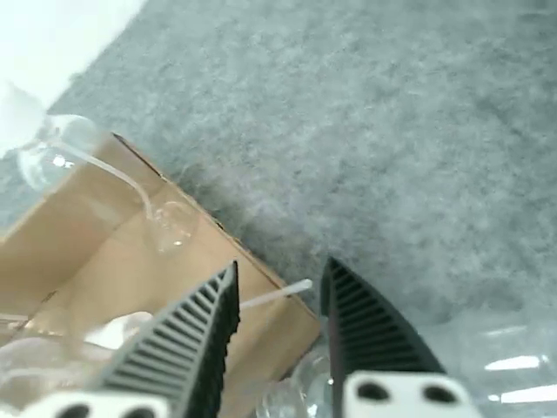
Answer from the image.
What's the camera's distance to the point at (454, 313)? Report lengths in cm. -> 16.4 centimetres
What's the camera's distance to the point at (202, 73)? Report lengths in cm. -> 26.1 centimetres
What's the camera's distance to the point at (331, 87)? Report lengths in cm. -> 22.5 centimetres
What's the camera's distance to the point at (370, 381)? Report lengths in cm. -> 7.5 centimetres
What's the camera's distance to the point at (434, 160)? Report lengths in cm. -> 19.2 centimetres
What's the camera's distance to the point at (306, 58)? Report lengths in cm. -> 23.7 centimetres
